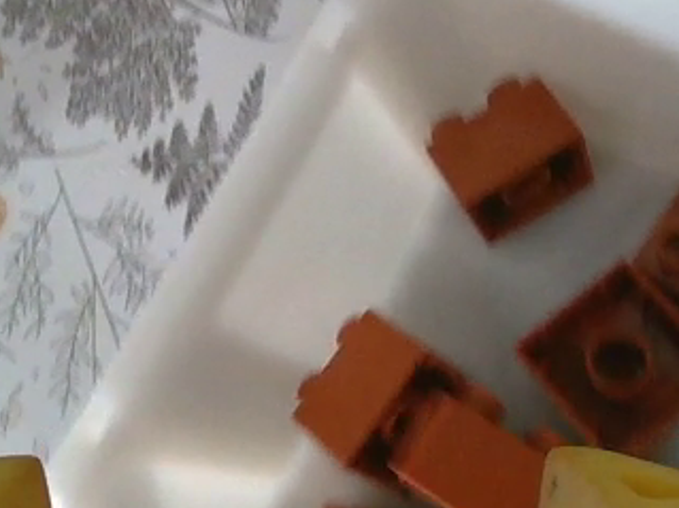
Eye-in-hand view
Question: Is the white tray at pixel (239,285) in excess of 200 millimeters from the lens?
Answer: Nope.

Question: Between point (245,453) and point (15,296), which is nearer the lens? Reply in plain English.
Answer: Looking at point (15,296) and point (245,453), the camera sits closer to point (245,453).

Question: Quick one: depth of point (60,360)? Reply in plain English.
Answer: Seen from the camera, point (60,360) lies at a depth of 261 millimeters.

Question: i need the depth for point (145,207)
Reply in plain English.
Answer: The camera depth at point (145,207) is 267 millimeters.

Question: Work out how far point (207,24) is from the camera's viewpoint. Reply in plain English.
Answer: The camera depth at point (207,24) is 280 millimeters.

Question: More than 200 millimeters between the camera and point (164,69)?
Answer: Yep.

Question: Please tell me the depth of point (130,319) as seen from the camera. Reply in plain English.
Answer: In this image, the depth of point (130,319) is roughly 256 millimeters.

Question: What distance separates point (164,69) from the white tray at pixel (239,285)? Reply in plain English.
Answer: The real-world distance between point (164,69) and the white tray at pixel (239,285) is approximately 141 millimeters.

